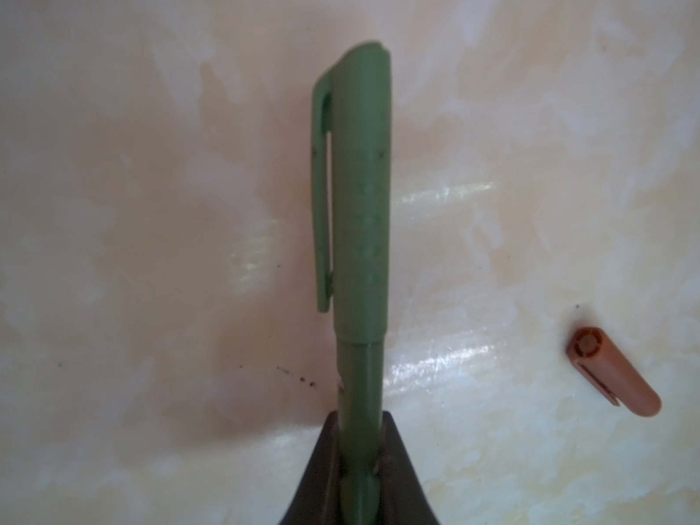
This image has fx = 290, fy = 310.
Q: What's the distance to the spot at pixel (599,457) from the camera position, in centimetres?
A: Close to 12.1 centimetres.
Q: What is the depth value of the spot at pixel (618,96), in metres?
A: Its depth is about 0.090 metres.
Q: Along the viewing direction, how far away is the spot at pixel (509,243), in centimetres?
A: Depth: 9.6 centimetres.
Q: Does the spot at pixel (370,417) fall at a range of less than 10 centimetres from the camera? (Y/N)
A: Y
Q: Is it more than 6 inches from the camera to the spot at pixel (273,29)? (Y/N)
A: N
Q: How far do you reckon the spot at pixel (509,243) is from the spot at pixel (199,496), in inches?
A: Roughly 5.2 inches.
